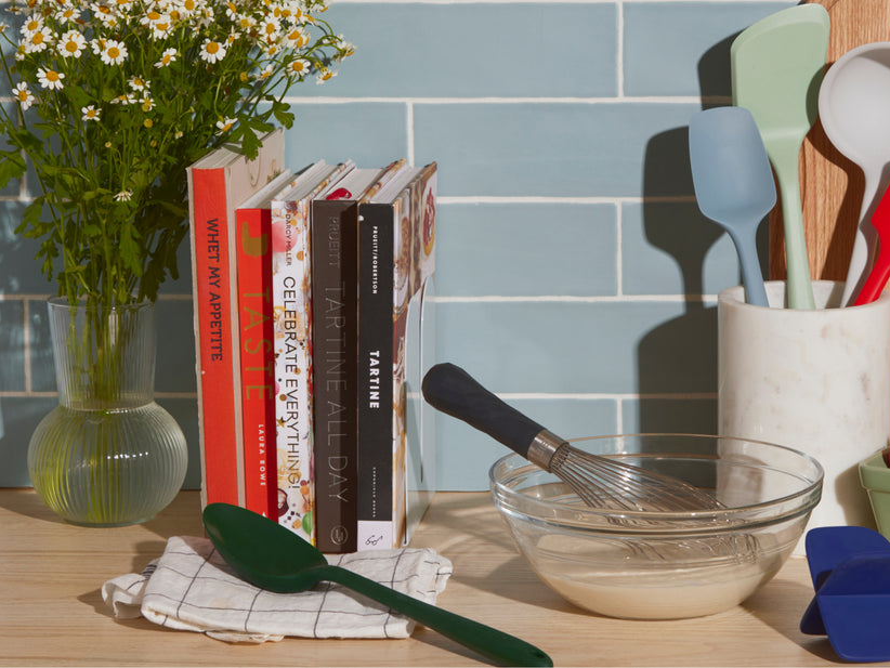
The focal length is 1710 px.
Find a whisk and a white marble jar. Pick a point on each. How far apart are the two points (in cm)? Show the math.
Whisk: pixel (557, 450), depth: about 114.3 cm
White marble jar: pixel (809, 385), depth: about 119.2 cm
Difference across the image: about 17.8 cm
Depth difference = 119.2 - 114.3 = 4.9 cm
Straight-line distance = sqrt(difference across the image^2 + depth difference^2) = sqrt(17.8^2 + 4.9^2) = 18.5 cm
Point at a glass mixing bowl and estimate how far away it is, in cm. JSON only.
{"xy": [663, 538], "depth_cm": 108.7}
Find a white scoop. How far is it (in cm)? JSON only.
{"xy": [884, 120], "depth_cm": 130.2}
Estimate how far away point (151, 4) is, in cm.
117.5
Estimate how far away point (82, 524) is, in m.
1.306
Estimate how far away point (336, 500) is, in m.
1.204
